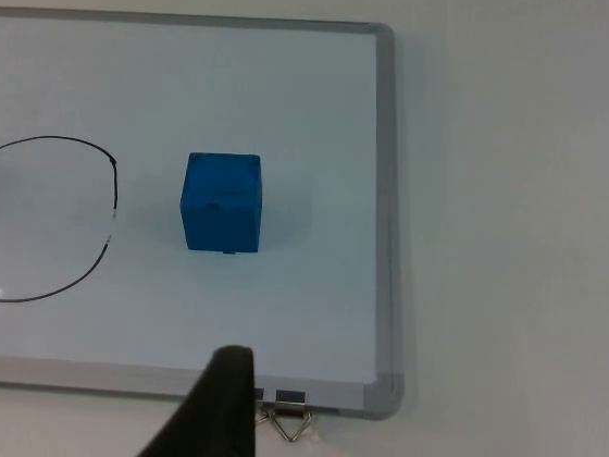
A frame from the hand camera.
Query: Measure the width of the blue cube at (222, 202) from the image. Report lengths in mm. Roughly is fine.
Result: 53
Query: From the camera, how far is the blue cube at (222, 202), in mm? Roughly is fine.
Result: 426
